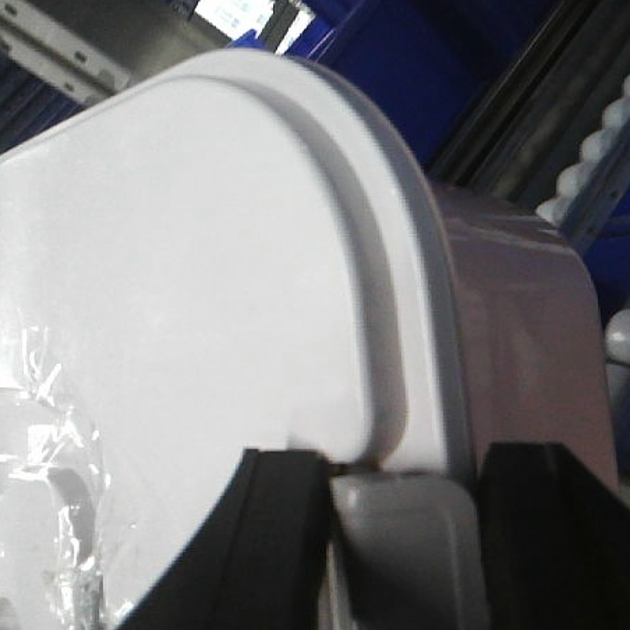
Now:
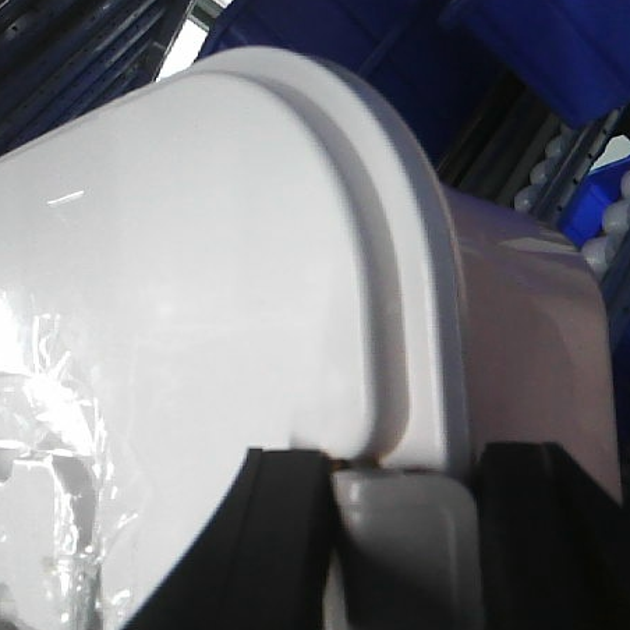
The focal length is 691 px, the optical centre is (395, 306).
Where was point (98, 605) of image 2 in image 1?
[102, 617]
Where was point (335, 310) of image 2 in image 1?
[336, 314]
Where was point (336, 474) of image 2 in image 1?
[334, 479]
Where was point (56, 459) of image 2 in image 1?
[51, 471]
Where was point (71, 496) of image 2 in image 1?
[69, 509]
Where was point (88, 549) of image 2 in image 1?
[89, 561]
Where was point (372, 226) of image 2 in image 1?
[373, 229]
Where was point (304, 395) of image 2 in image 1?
[306, 400]
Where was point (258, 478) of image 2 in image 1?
on the gripper
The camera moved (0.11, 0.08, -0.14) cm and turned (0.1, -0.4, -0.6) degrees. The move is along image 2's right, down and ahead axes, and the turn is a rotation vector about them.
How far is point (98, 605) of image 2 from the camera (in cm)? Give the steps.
In image 1: (102, 617)
Lens distortion: small
With the camera's turn undone = (102, 617) rotated by (-0.1, 0.4, 0.6) degrees = (104, 614)
Parallax in y = 614 − 605 = 9 px, too small to triangulate
Estimated depth ≈ 15.1 cm
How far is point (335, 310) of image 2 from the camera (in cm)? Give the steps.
In image 1: (336, 314)
Lens distortion: small
With the camera's turn undone = (336, 314) rotated by (-0.1, 0.4, 0.6) degrees = (341, 315)
Parallax in x = 341 − 335 = 6 px, too small to triangulate
Estimated depth ≈ 11.5 cm
